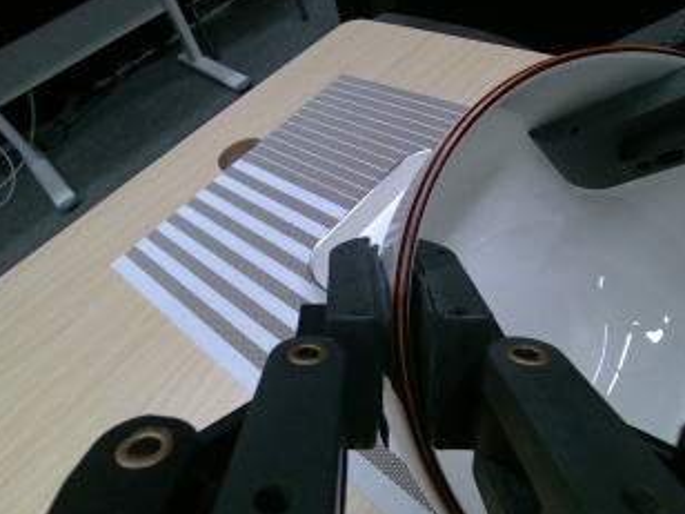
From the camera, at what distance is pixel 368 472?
0.836 ft

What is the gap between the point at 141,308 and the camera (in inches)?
14.54

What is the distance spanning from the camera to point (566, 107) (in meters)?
0.101

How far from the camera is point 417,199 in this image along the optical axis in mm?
95

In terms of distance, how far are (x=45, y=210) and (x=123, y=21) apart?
76.3 centimetres

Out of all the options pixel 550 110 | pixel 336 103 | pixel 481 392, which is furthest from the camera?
pixel 336 103

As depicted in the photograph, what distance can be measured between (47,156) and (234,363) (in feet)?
6.498

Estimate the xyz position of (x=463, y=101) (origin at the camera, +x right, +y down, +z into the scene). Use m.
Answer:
(0.110, -0.141, 0.436)

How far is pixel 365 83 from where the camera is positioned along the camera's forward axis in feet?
1.619

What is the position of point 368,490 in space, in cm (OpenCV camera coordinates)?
(1.3, 12.1, 24.9)

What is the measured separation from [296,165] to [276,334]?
6.83 inches

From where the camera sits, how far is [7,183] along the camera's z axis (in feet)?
5.964

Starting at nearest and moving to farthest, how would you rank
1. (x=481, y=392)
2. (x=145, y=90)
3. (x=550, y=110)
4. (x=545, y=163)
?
(x=481, y=392), (x=550, y=110), (x=545, y=163), (x=145, y=90)

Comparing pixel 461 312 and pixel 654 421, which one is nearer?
pixel 461 312

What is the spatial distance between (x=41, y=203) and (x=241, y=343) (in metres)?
1.691

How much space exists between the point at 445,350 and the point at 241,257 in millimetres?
318

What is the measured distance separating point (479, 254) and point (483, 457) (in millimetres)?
87

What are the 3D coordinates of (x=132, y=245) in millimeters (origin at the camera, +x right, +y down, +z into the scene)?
(-182, -10, 420)

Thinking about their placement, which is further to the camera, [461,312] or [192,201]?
[192,201]

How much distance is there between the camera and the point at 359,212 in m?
0.356

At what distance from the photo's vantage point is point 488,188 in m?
0.131

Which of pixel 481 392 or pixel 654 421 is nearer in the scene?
pixel 481 392

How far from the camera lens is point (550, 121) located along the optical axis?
10.4cm
